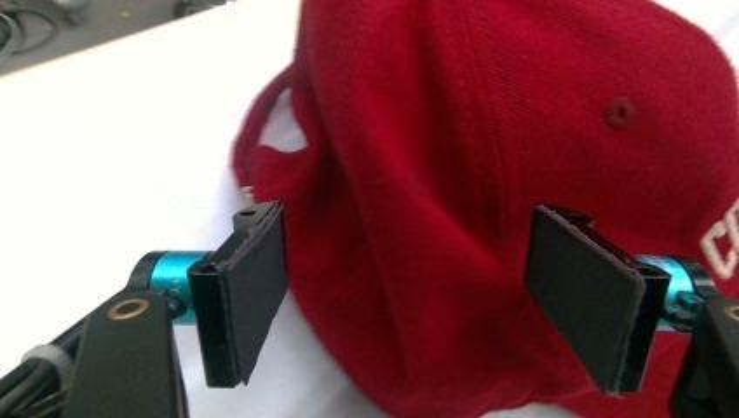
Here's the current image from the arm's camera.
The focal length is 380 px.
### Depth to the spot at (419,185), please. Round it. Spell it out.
Ten centimetres.

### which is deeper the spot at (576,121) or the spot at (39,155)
The spot at (39,155).

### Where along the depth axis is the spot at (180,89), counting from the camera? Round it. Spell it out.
Nineteen centimetres.

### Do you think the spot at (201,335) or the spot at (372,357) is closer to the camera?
The spot at (201,335).

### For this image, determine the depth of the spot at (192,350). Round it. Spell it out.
Twelve centimetres.

